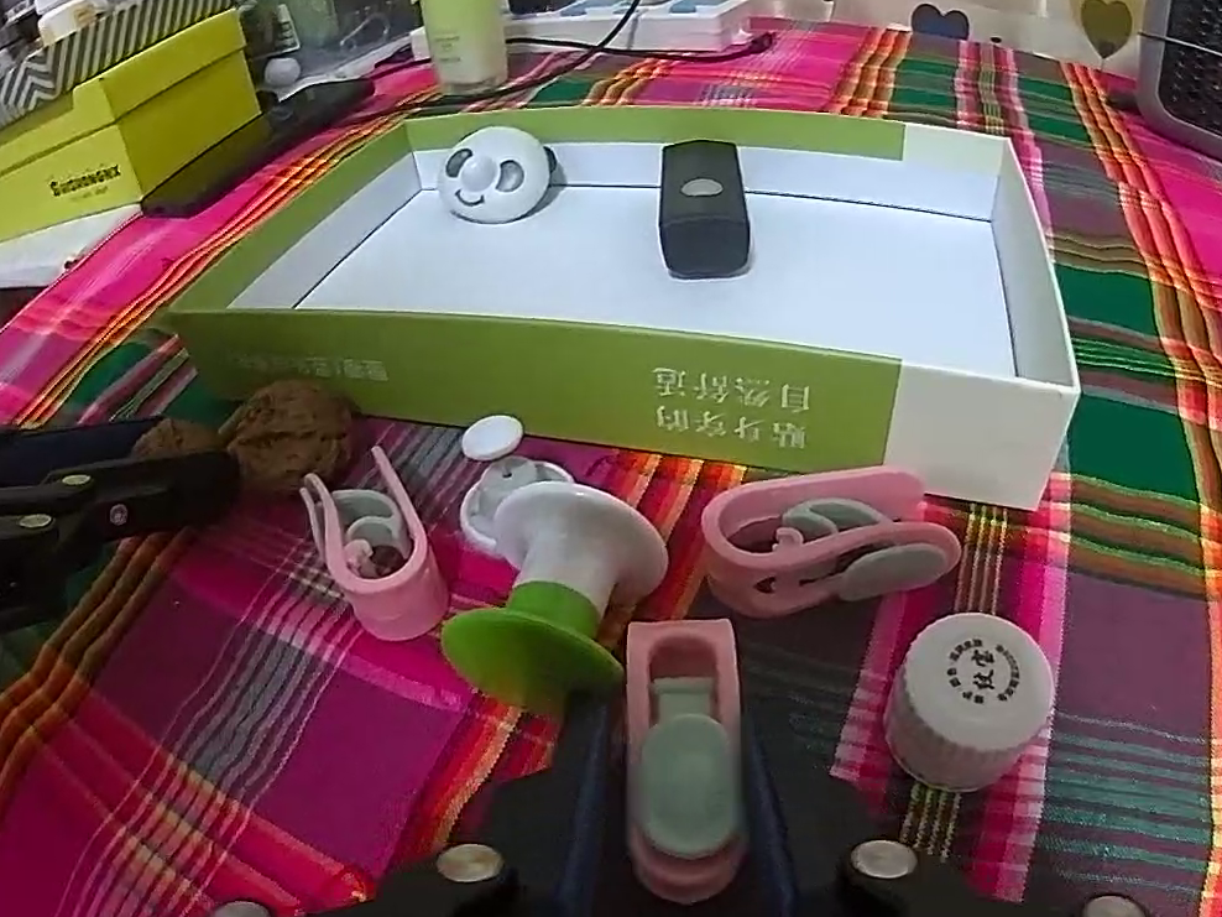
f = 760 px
**Suppose the white cap at <976, 686> gets towed away from the pink clip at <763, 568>. Which side of the white cap at <976, 686> is at the front, left or right?**
right

**Suppose the pink clip and the white cap at <976, 686> trade spots. Would the pink clip then be the one farther left in the image?**
no

